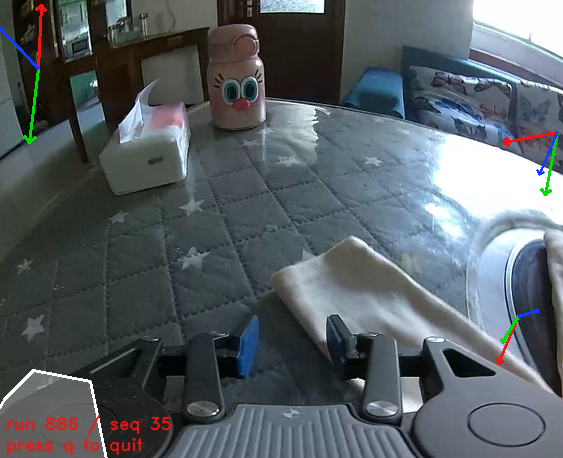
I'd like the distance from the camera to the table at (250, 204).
Approx. 27.7 cm
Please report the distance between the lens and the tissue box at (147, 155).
Approx. 27.7 cm
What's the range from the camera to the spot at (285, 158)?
Approx. 34.5 cm
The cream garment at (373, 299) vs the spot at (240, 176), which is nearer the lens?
The cream garment at (373, 299)
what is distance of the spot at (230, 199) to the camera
Approx. 28.3 cm
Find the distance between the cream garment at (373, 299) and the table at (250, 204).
Approx. 14.4 cm
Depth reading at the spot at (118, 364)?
Approx. 7.4 cm
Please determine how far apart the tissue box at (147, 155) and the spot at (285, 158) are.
Approx. 15.4 cm
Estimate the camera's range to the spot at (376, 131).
Approx. 41.5 cm
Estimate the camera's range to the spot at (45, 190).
Approx. 169.1 cm
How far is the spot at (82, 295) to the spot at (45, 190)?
Approx. 217.3 cm
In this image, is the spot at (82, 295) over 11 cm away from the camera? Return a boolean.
True
